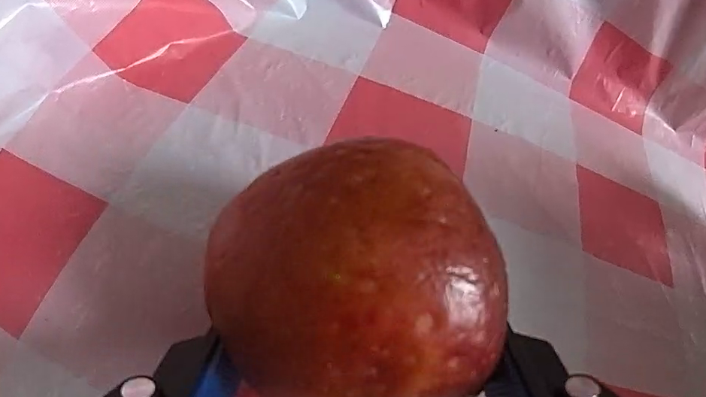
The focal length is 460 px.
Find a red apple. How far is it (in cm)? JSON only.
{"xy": [358, 285], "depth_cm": 8.1}
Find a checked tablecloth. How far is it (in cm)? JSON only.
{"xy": [65, 7], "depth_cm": 13.8}
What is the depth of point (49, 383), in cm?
9.6
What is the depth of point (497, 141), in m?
0.20
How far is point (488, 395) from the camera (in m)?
0.10
